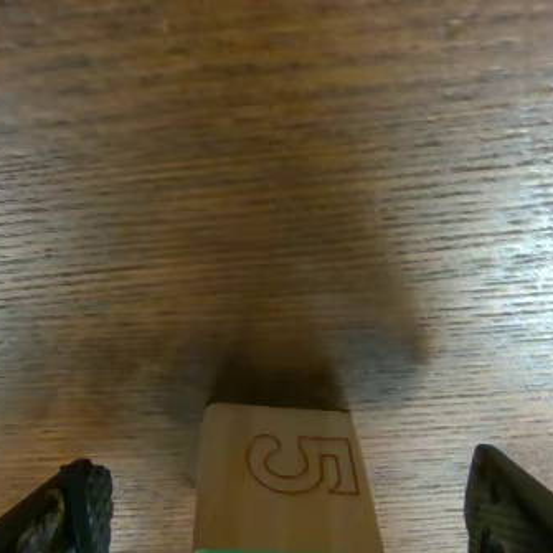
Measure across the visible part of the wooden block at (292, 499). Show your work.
True size ≈ 2.8 cm
Opposite edges: (198, 499), (372, 499)
Size in pixels = 372 − 198 = 174 px
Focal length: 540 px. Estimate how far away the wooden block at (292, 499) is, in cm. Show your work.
Distance = focal length × true size / size in pixels = 540 × 2.8 / 174 = 8.7 cm
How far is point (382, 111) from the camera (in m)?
0.072
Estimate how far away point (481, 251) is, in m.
0.085
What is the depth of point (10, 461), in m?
0.110
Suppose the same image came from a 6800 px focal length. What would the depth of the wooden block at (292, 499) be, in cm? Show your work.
Distance = focal length × true size / size in pixels = 6800 × 2.8 / 174 = 109.4 cm
